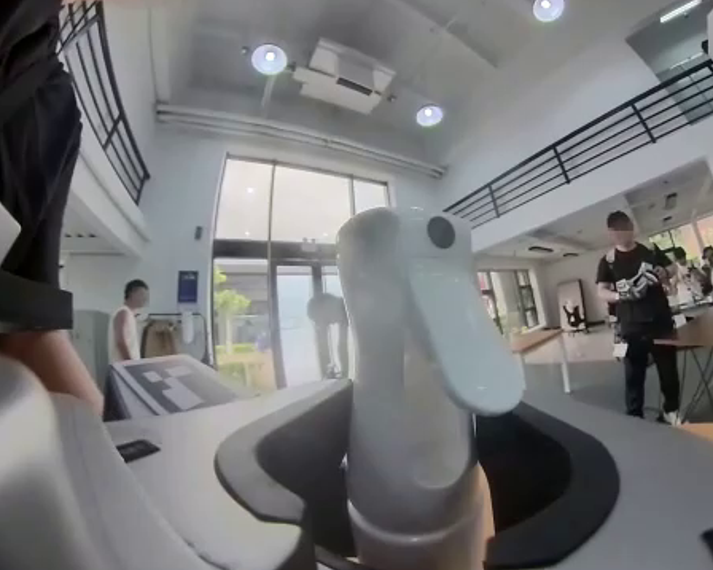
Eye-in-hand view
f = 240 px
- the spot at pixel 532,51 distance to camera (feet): 8.7
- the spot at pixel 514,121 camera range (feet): 11.7
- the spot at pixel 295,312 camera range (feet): 14.8
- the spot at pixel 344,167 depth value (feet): 16.6
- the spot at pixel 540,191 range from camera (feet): 11.0
